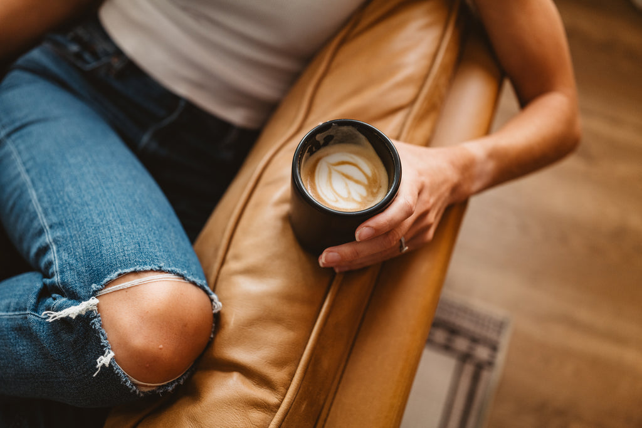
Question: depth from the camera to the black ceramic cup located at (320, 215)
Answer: 35.4 cm

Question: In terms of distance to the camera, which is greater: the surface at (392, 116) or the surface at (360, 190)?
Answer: the surface at (392, 116)

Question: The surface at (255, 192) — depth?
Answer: 46.7 cm

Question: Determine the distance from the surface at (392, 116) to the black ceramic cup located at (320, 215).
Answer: 16.5 cm

